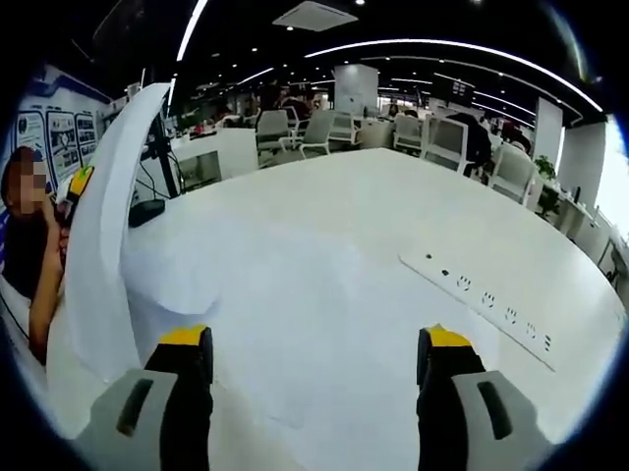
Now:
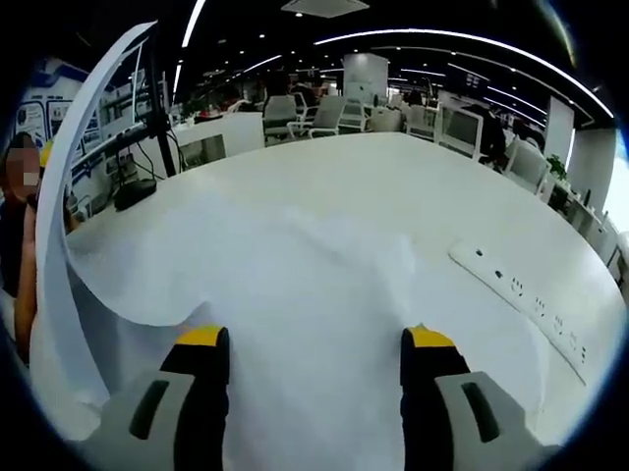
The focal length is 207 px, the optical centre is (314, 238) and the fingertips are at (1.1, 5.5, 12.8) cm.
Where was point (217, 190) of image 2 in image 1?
[219, 211]
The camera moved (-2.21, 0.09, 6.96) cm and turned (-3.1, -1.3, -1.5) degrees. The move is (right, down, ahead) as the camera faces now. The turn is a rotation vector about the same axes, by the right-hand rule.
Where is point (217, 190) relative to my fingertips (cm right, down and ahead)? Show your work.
In image 1: (219, 211)
Lens distortion: small
Without the rotation = (219, 211) rotated by (3.1, 1.3, 1.5) degrees = (225, 197)
Shift in x = 225 - 217 = 8 px, too small to triangulate
Depth ≈ 28.7 cm
Right of the camera ≈ -14.9 cm
Down from the camera ≈ -7.3 cm
From the fingertips = (right, down, depth) - fingertips = (-14.9, -7.3, 28.7) - (1.1, 5.5, 12.8) = (-16.0, -12.8, 15.9) cm
Between the fingers? no
